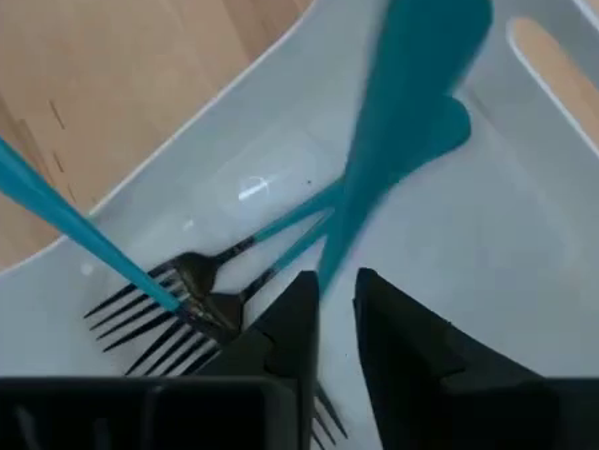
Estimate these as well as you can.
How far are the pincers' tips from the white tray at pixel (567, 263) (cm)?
11.5 centimeters

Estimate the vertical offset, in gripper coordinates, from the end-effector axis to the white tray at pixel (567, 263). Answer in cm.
down by 2.4 centimeters

